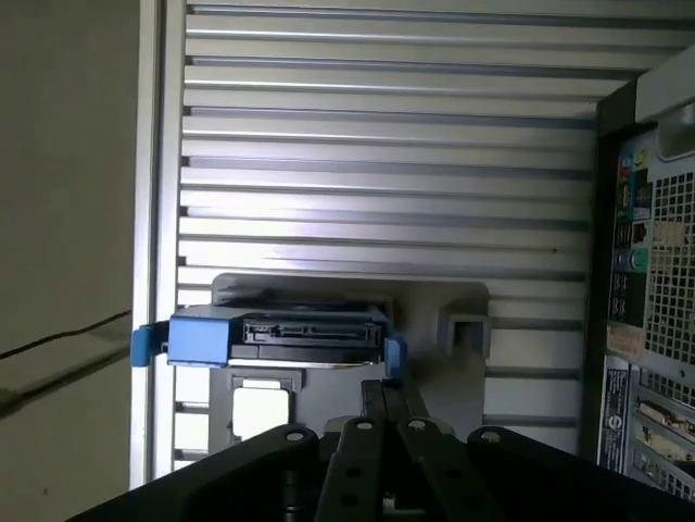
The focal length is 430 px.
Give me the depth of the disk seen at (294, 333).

Roughly 19.2cm.

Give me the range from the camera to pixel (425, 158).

It's roughly 34.3cm from the lens.

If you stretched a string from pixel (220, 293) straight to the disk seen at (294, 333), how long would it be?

Just about 16.8cm.

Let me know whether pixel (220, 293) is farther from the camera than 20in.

No.

